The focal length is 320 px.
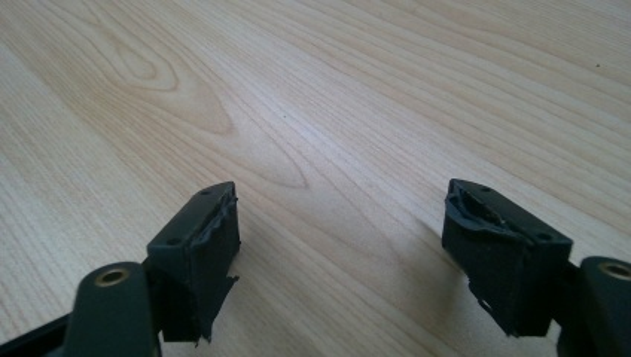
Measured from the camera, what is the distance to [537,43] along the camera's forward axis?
0.157 meters

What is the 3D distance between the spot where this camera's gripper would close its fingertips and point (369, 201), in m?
0.011

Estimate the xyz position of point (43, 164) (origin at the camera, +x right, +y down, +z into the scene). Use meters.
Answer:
(-0.102, -0.005, 0.121)

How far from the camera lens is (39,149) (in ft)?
0.407

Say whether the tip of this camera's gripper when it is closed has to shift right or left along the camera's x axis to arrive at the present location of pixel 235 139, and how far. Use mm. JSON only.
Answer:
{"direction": "left", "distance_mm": 40}

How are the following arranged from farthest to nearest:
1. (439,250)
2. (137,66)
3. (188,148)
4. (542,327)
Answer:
(137,66) → (188,148) → (439,250) → (542,327)

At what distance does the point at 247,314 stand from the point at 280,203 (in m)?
0.037

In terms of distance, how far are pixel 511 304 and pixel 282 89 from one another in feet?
0.372

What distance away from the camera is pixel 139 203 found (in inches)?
4.46

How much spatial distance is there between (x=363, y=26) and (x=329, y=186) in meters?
0.095

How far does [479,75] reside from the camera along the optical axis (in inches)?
5.74

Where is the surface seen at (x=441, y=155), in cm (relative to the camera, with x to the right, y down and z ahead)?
(4.8, -0.9, 12.4)

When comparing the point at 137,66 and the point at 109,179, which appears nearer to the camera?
the point at 109,179

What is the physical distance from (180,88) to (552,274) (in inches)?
5.65

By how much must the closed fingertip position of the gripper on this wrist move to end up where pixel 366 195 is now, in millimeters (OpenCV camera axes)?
(10, 0, 3)

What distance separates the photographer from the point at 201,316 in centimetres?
6.5

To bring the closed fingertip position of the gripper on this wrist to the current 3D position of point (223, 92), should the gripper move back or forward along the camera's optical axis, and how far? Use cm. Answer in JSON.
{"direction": "forward", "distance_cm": 2.8}

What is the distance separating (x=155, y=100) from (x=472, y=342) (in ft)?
0.480

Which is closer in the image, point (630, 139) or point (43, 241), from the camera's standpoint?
point (43, 241)

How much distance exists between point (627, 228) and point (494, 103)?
0.208ft

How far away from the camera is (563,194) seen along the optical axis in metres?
0.115

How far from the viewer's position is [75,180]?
0.117 m

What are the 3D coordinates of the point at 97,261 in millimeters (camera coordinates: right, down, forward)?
(-69, 26, 102)

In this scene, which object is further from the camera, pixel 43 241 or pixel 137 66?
pixel 137 66

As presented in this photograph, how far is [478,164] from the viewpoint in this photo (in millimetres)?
122

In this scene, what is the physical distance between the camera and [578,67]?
0.487ft

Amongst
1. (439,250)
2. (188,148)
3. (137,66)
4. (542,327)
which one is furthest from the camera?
(137,66)
